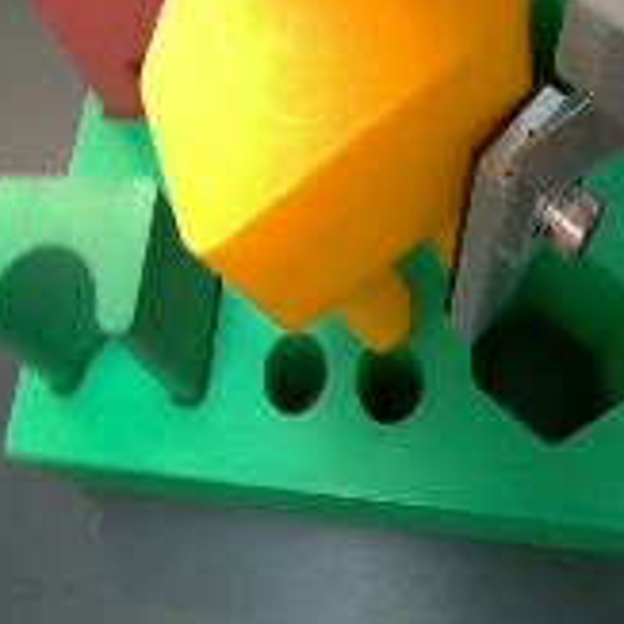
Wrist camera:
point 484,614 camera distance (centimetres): 21.3
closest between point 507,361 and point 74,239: point 74,239
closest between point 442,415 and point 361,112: point 361,112
